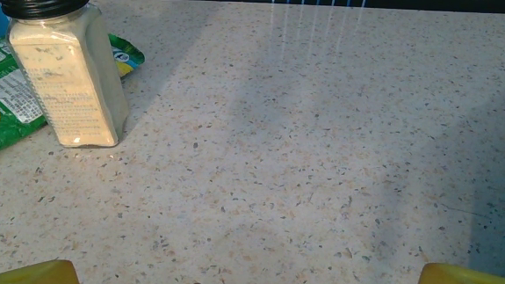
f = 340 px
How would you describe where the spice jar is, relative to the fingers, on all three gripper axes, in centimeters? Reply in plain English.

9.8 cm to the left, 5.1 cm up and 11.6 cm forward, gripper frame.

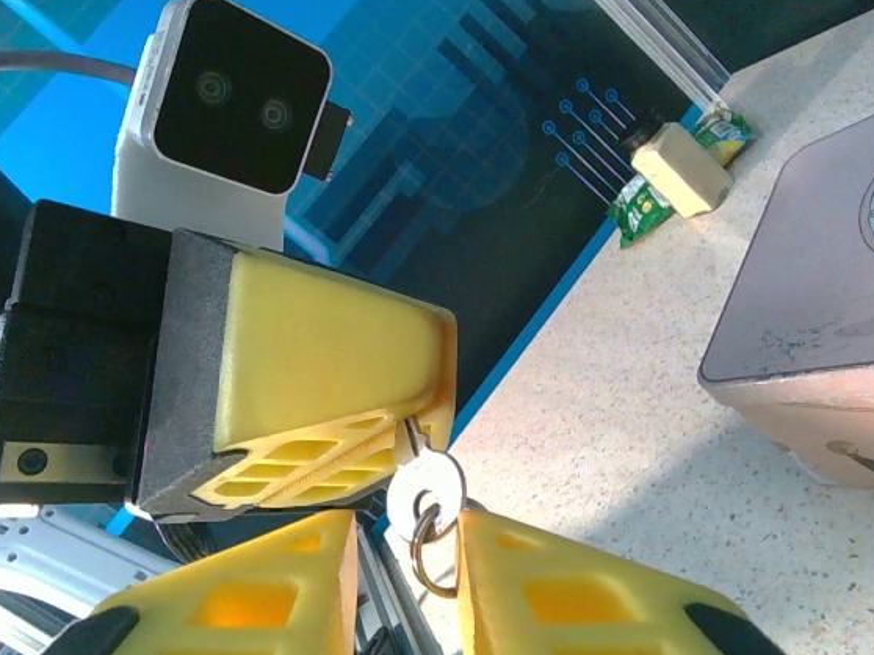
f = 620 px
How would you describe where the tiny thin grey-silver key is, relative to the fingers, on all three gripper axes, in centimeters? Reply in plain English.

0.5 cm to the right, 0.6 cm up and 0.9 cm forward, gripper frame.

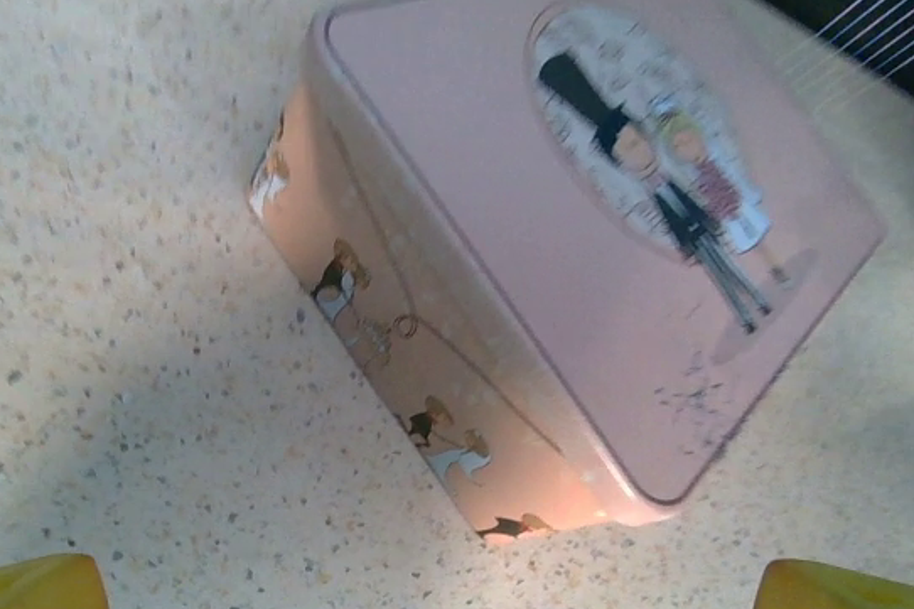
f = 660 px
How would you describe where the pink tin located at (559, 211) is, relative to the fingers, on all three gripper axes, in centimeters? Reply in plain English.

4.0 cm to the right, 1.9 cm up and 13.7 cm forward, gripper frame.

